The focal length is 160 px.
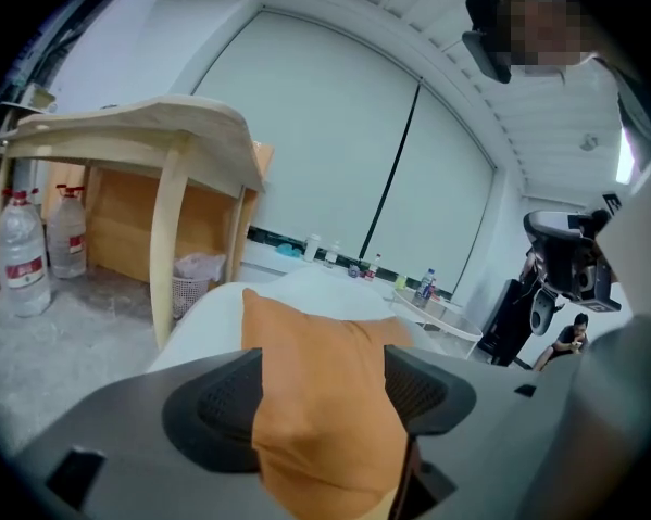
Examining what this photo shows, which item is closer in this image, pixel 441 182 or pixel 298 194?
pixel 298 194

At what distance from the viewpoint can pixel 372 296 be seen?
0.573m

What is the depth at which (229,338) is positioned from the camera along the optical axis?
21.2 cm

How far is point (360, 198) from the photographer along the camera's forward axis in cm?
129.3

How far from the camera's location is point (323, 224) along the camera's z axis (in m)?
1.266

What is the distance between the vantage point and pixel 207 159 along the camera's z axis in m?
0.299

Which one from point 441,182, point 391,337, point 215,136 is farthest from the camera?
point 441,182

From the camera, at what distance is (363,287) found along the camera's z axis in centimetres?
57.9

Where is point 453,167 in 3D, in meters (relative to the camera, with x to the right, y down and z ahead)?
(1.454, -1.074, 1.471)

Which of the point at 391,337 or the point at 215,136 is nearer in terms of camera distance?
the point at 215,136

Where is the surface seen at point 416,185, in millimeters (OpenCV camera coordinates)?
(873, -730, 1400)

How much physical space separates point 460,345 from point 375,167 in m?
2.226

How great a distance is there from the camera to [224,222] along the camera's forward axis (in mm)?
819

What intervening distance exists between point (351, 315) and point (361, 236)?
1.018 meters

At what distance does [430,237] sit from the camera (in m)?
1.602

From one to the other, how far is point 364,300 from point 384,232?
1051mm

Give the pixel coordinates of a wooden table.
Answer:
(144,131)

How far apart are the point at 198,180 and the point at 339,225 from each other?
107.1 cm
